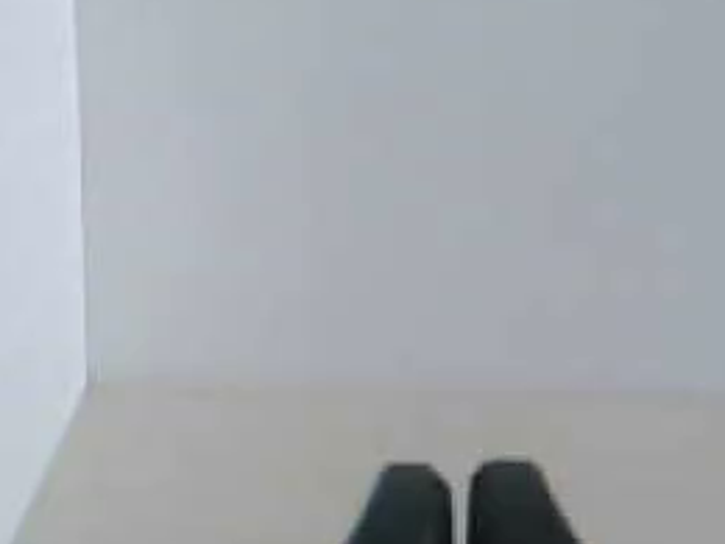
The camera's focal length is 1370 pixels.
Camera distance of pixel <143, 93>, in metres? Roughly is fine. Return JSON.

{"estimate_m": 0.67}

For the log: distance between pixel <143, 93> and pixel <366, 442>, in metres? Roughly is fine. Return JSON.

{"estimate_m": 0.20}

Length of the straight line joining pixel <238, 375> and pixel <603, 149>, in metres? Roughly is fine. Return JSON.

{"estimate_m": 0.22}

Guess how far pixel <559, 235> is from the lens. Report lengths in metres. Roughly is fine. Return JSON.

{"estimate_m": 0.69}

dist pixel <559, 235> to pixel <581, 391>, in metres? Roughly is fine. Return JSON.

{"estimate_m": 0.09}

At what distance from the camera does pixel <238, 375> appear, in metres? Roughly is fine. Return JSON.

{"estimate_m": 0.72}

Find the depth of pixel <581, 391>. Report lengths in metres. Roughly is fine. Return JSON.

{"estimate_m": 0.72}

